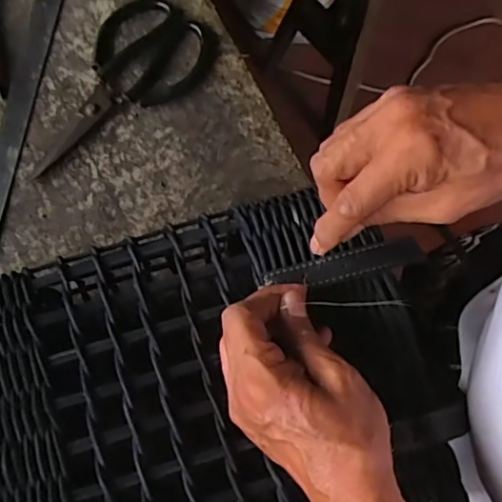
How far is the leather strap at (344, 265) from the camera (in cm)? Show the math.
Edge pixels: (265, 285), (421, 248)
Actual size ≈ 10.0 cm
Size in pixels = √((421 − 265)² + (285 − 248)²) = 160 px
Focal length ≈ 550 px
Distance from the camera = focal length × actual size ÷ size in pixels = 550 × 10.0 ÷ 160 = 34.4 cm
